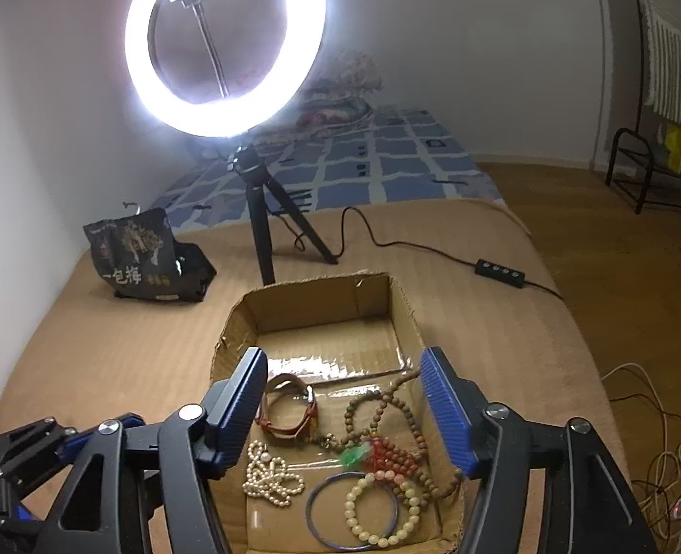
Say which is more distant from the camera: the surface at (340, 29) or the surface at (240, 130).
=> the surface at (340, 29)
Say which is more distant from the camera: the surface at (238, 511) or the surface at (322, 113).
=> the surface at (322, 113)
Say which is more distant from the camera: the surface at (360, 147) or the surface at (353, 338).
=> the surface at (360, 147)
Camera distance of the surface at (417, 55)?
=> about 112.4 centimetres
How far apart are the surface at (340, 29) and the surface at (238, 511) in real space, point to point?
=> about 159.7 centimetres
How far apart are the surface at (417, 55) and the surface at (240, 130) in real space, point to point?
=> about 132.2 centimetres
